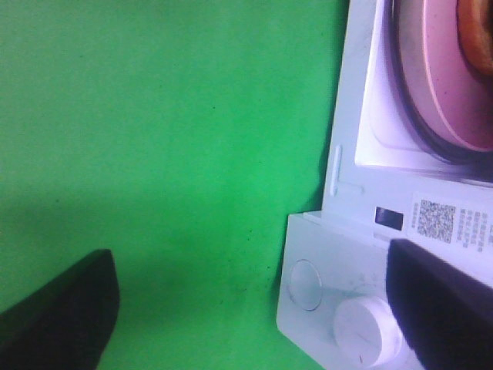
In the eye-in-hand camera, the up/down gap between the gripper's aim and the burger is 0.07 m up.
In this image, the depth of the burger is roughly 0.29 m.
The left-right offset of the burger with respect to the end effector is 0.18 m to the right.
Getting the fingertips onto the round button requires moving 0.04 m to the right, 0.11 m down and 0.13 m forward.
